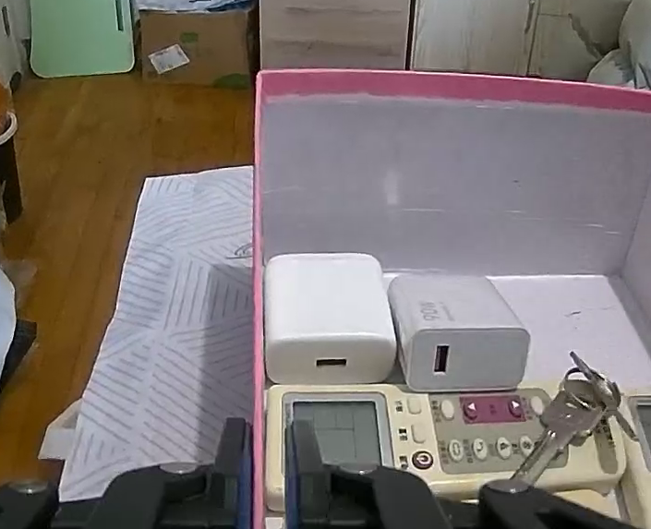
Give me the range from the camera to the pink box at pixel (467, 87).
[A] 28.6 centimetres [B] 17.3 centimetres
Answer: A
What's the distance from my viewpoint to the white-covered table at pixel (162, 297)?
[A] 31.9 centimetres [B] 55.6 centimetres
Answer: A
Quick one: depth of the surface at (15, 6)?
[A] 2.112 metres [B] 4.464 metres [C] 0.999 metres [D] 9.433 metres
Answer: A
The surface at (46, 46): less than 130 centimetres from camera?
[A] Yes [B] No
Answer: B
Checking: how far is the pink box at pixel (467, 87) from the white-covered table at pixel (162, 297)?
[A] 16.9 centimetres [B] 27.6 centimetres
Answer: A
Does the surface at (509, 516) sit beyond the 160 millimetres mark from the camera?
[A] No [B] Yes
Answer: A
